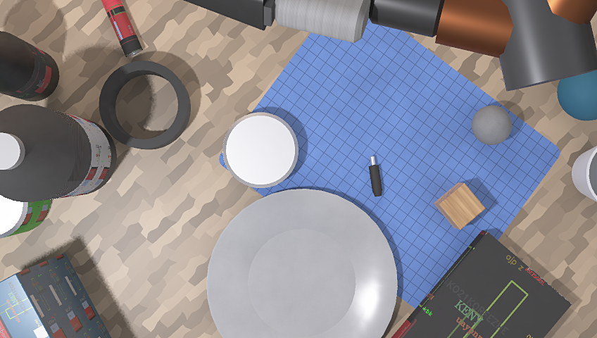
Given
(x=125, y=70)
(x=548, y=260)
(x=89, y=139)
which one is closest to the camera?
(x=89, y=139)

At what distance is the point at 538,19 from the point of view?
24.38 inches

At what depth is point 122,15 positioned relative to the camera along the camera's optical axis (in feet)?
3.421

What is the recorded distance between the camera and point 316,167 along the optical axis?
1.070m

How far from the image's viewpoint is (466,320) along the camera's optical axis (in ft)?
3.440

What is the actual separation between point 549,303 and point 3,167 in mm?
624

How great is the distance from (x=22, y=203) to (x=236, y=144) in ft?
0.778

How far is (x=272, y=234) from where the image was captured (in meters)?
1.062

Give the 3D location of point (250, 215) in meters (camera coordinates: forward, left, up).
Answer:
(1.051, 0.055, -0.052)

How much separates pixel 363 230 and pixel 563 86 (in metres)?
0.276

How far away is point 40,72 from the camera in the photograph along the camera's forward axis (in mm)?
971

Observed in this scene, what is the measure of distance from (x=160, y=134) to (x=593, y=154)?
0.470 meters

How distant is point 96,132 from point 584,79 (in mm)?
533

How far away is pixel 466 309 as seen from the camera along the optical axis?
1048 millimetres

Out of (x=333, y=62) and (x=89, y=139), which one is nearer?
(x=89, y=139)

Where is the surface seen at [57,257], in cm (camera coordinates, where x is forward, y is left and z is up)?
(101.4, 26.4, -9.7)

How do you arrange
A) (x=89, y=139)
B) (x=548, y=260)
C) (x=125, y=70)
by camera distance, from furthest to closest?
1. (x=548, y=260)
2. (x=125, y=70)
3. (x=89, y=139)

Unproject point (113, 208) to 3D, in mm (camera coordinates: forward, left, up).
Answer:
(1061, 212, -45)

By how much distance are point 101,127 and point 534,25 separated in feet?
1.864

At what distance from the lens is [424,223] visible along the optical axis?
107.4 centimetres

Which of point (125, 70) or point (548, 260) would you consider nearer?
point (125, 70)

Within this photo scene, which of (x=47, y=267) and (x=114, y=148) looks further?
(x=114, y=148)

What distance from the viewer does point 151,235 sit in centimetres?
106.3
